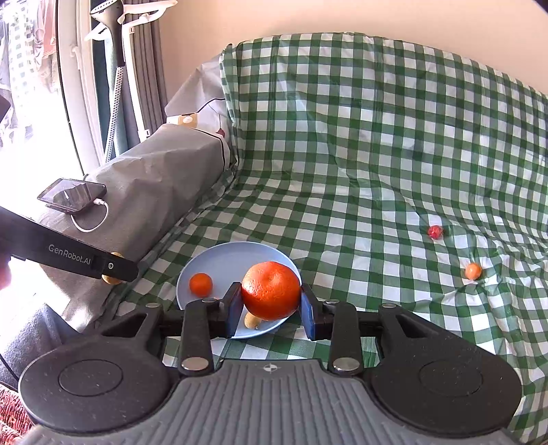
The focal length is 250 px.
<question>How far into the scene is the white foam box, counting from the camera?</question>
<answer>I'd need a view that shows the white foam box, and this one doesn't.</answer>
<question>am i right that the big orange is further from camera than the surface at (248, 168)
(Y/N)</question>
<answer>N</answer>
